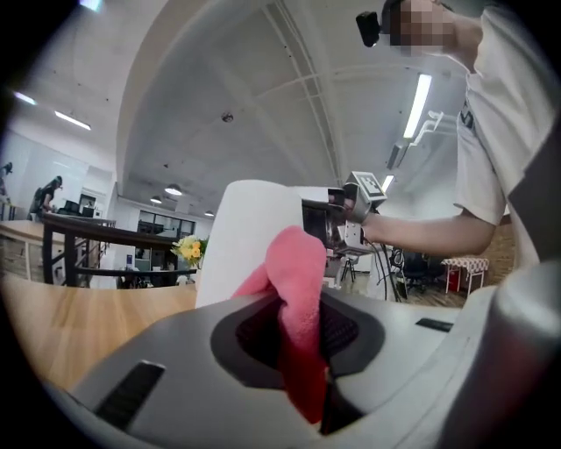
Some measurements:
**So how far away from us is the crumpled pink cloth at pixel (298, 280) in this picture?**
0.08 m

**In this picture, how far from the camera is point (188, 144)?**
2.85 m

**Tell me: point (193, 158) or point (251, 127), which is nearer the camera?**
Point (251, 127)

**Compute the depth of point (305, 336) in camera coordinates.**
0.07 m

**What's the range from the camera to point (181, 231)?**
5.37 m

